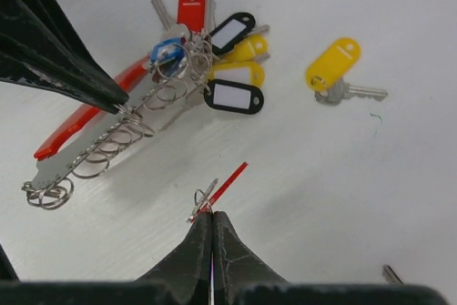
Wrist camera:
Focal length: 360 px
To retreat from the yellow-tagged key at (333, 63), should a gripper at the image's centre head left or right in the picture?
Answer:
left
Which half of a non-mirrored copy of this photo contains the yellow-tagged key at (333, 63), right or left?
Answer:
right
